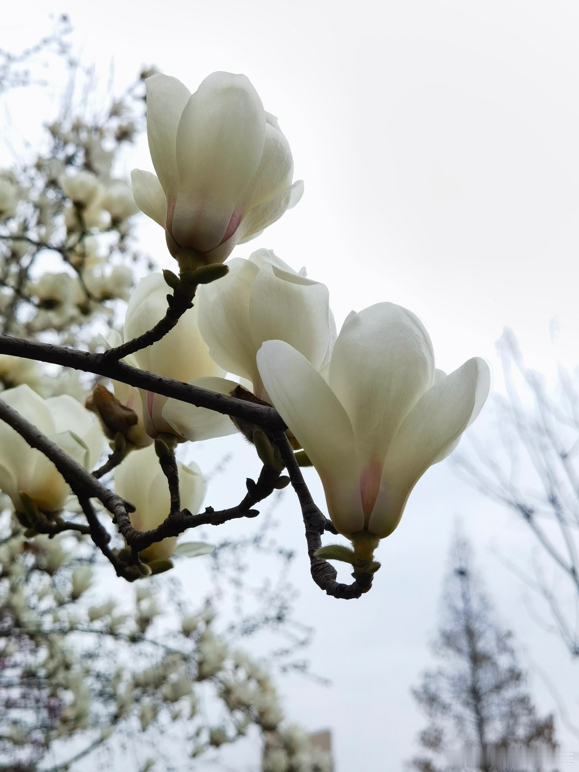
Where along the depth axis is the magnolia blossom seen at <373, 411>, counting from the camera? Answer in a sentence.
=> The depth is 354 mm.
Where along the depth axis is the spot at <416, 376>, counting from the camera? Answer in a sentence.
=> The depth is 357 mm.
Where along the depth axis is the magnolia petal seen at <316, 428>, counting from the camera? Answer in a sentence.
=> The depth is 350 mm.
